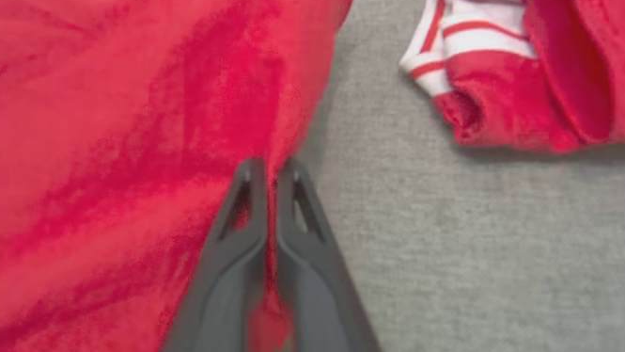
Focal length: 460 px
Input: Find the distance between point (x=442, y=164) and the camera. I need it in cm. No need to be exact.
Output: Depth: 14cm.
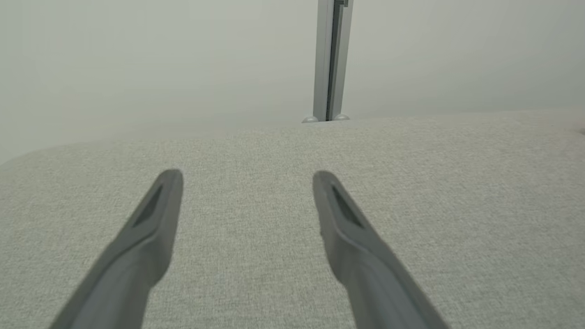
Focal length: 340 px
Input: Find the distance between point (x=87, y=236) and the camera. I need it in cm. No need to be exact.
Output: Depth: 28cm.
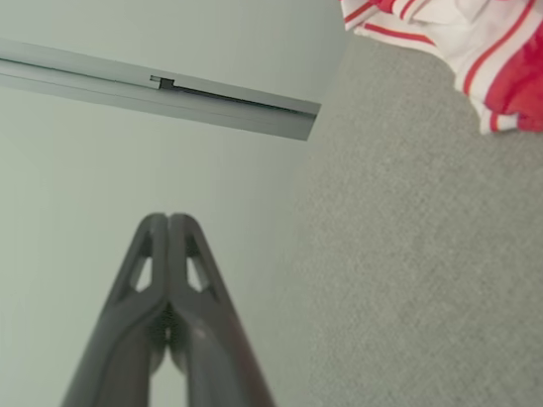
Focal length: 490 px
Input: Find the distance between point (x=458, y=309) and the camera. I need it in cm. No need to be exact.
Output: Depth: 22cm.
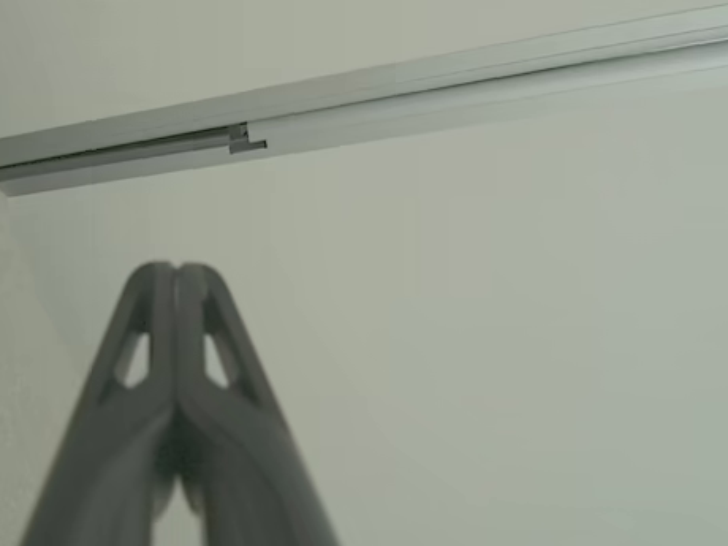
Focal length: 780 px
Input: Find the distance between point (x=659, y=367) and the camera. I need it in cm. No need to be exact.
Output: Depth: 92cm.
